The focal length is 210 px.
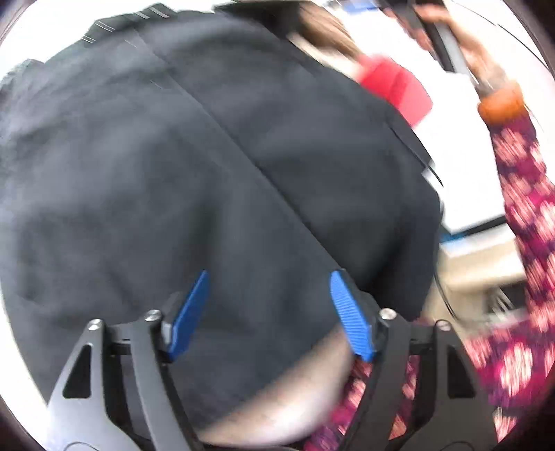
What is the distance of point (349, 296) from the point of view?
87 mm

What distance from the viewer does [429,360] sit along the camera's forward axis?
2.07 inches

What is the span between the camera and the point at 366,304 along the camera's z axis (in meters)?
0.08

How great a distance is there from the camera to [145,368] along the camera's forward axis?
4.4 cm
